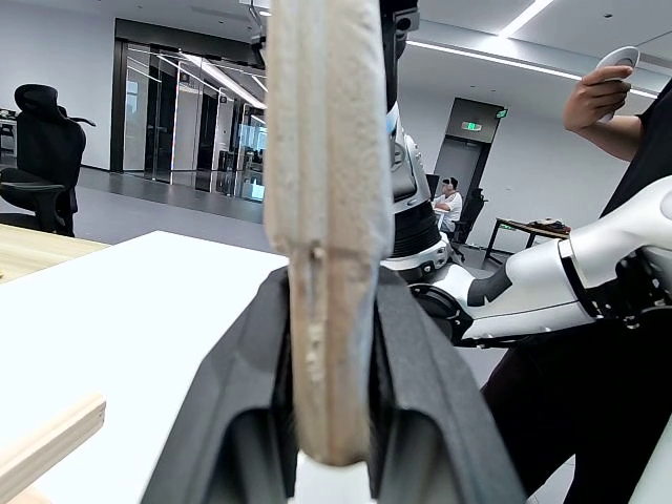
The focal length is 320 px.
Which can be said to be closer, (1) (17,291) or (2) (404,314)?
(2) (404,314)

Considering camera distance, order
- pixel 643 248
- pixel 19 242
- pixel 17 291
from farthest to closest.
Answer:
1. pixel 19 242
2. pixel 17 291
3. pixel 643 248

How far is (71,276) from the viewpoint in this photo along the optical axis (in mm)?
612

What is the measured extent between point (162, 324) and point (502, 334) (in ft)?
1.615

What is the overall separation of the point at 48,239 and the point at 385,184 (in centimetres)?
100.6

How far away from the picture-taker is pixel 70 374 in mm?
382

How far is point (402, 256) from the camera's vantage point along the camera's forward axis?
12.74 inches

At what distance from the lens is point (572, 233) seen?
0.962ft

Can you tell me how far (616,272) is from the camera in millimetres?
261

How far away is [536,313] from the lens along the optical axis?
301mm

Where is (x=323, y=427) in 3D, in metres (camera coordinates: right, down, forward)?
(-0.002, 0.034, 0.064)

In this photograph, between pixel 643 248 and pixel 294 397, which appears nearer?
pixel 294 397

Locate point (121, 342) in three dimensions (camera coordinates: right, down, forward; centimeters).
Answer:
(-30.7, 11.7, 45.8)

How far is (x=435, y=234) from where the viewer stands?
326 mm

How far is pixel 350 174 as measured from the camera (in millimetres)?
62

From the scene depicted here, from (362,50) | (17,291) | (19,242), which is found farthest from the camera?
(19,242)

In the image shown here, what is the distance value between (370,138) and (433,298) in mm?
291

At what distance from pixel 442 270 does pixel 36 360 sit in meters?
0.499

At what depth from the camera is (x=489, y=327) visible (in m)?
0.323

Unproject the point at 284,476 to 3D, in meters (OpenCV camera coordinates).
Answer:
(-0.010, 0.042, 0.063)

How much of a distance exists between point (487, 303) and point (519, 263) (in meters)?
0.050

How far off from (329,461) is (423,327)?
34 mm

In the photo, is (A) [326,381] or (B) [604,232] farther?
(B) [604,232]
